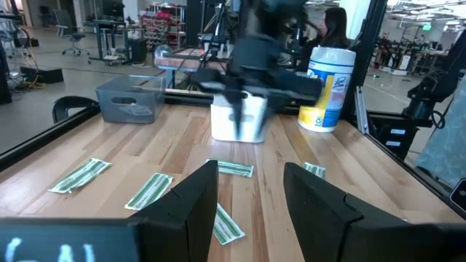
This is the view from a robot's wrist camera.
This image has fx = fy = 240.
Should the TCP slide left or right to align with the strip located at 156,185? Left
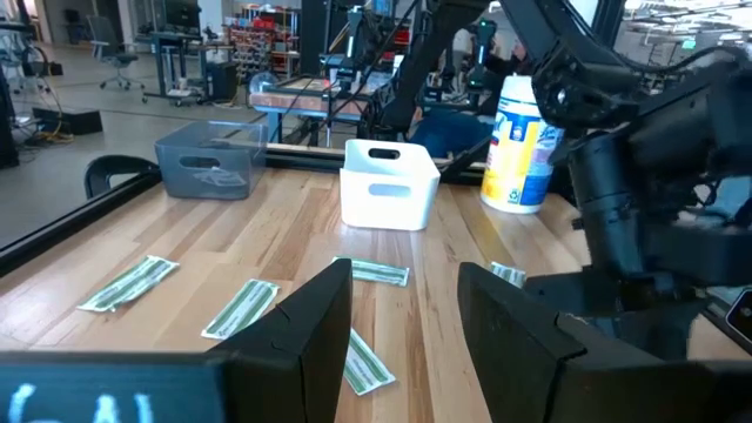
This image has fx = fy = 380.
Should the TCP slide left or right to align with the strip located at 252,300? Left
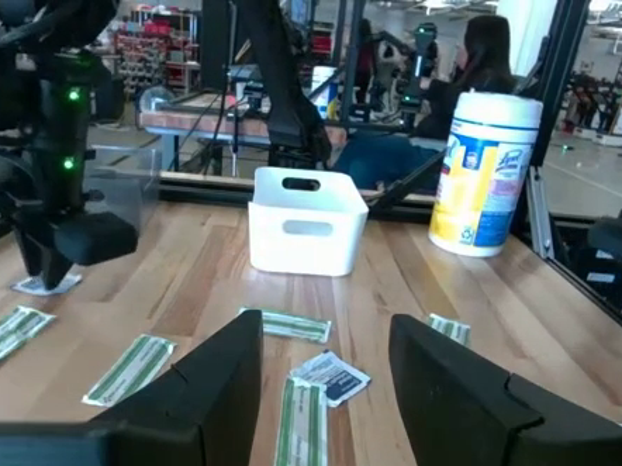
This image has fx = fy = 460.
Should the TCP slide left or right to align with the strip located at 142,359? Left
